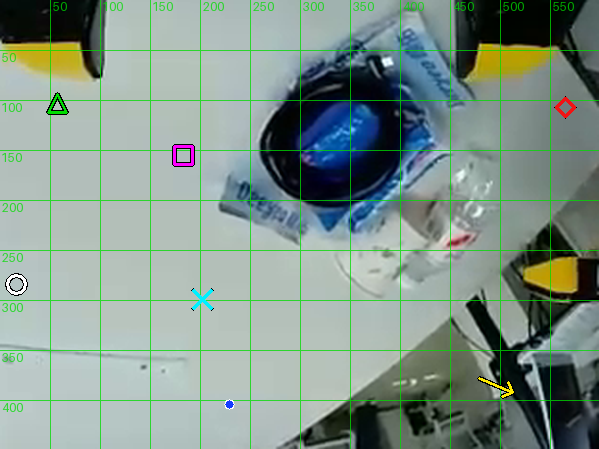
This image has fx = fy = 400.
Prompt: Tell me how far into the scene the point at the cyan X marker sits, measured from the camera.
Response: 438 mm

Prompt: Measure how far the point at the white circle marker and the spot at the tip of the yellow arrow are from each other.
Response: 803 mm

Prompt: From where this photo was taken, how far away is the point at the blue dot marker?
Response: 700 mm

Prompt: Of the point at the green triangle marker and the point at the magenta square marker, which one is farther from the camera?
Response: the point at the magenta square marker

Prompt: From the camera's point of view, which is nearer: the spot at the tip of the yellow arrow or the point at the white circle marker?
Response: the point at the white circle marker

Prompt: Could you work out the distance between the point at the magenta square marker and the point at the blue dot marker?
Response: 564 mm

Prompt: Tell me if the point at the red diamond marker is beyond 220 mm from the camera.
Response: yes

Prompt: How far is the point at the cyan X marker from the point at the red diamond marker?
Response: 477 mm

